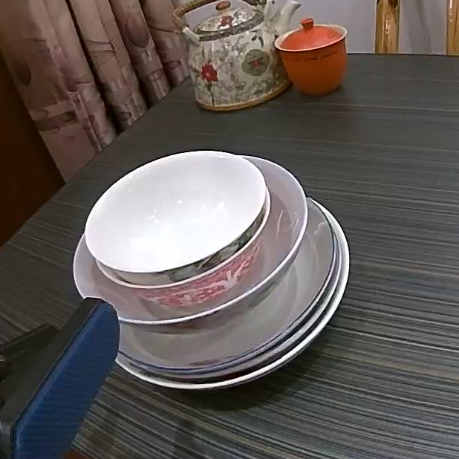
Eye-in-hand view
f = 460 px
Input: Which horizontal direction does the large bowl at (178,209) take toward the orange container at (314,49) in this image, right or left?
Output: Right
Input: Would a finger opening of 4 cm be wide enough for the orange container at (314,49)? Write 1 for yes and 0 for no.
Output: 0
Input: To end up at the large bowl at (178,209), does the orange container at (314,49) have to move farther from the camera or closer to it?
Output: Closer
Input: Assuming the large bowl at (178,209) stays put, should the orange container at (314,49) be carried down or up in the picture to reach it?
Output: Down
